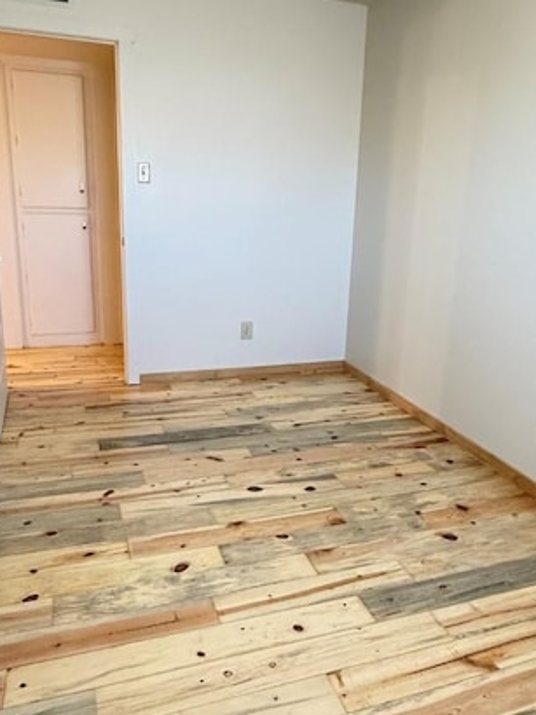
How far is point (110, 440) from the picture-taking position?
3.07 m

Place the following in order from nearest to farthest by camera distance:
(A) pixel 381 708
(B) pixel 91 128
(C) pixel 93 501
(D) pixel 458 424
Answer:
(A) pixel 381 708 < (C) pixel 93 501 < (D) pixel 458 424 < (B) pixel 91 128

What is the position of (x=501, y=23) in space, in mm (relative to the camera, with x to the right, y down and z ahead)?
(1090, -1554, 2631)

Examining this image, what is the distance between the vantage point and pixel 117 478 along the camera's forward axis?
267 cm

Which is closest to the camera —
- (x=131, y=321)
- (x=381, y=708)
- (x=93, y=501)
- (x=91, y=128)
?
(x=381, y=708)

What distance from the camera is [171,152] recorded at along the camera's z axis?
11.7 ft

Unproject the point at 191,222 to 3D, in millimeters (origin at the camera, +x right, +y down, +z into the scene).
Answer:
(-487, -882, 3732)

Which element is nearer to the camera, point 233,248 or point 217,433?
point 217,433

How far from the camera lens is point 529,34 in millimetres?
2482

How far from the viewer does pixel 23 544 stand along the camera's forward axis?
2.18 meters

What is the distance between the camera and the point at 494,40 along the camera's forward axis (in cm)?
268

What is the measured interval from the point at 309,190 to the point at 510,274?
169 centimetres

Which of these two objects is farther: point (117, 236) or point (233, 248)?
point (117, 236)

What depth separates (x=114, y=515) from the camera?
2.38m

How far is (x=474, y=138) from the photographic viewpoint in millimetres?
2847

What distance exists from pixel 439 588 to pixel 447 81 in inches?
99.2

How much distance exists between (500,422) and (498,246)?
2.81 feet

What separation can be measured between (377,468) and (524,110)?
178 cm

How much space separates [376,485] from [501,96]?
1.91 m

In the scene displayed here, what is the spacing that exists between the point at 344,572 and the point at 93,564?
0.90 metres

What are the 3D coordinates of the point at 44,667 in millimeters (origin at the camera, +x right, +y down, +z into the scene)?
(-623, 867, 1644)

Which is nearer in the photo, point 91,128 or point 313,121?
point 313,121

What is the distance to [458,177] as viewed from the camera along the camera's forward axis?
9.78 feet
